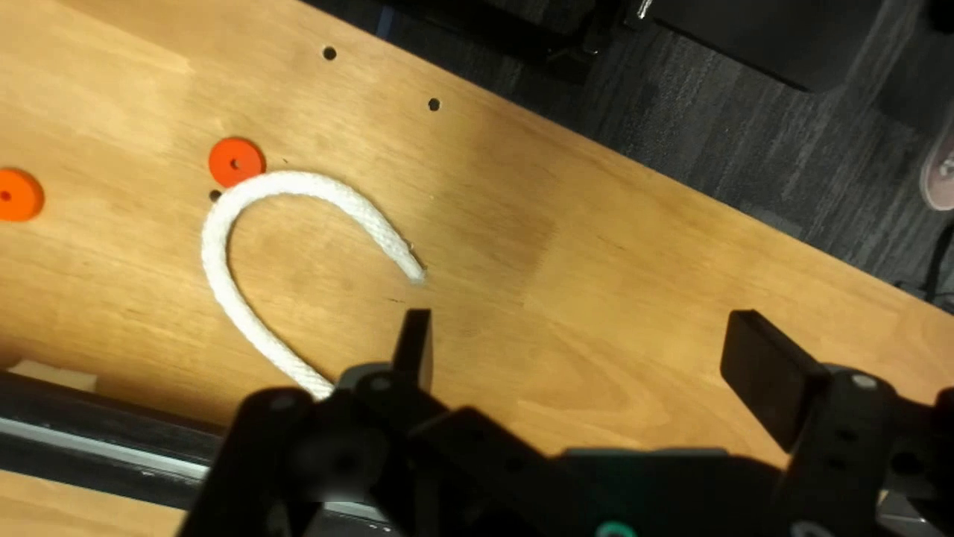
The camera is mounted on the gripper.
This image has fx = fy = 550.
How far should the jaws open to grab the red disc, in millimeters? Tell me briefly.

The red disc measures 40mm across.

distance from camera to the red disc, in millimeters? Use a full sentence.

From the viewpoint of this photo, the red disc is 397mm away.

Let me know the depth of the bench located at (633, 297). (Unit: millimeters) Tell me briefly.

The distance from the camera to the bench is 453mm.

